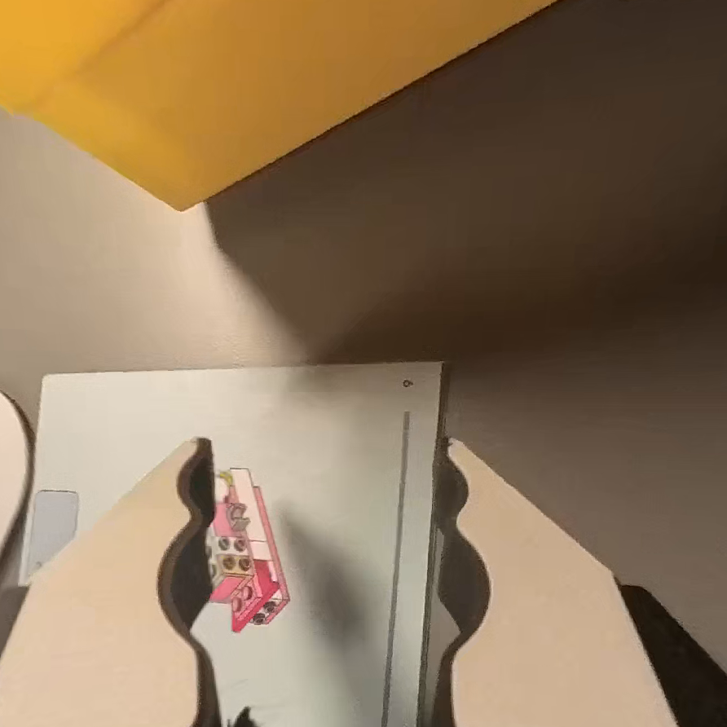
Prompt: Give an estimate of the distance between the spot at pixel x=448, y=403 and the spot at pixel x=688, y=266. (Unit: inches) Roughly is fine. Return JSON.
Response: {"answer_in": 2}

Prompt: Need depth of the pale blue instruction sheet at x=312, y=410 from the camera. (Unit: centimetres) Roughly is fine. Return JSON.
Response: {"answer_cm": 17}

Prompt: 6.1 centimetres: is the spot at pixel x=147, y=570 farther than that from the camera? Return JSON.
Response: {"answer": true}

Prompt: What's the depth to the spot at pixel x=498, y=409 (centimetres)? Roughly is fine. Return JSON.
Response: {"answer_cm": 15}

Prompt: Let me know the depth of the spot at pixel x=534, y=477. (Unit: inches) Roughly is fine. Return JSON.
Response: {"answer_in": 6}

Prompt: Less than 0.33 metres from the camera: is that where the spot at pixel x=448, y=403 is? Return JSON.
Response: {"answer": true}

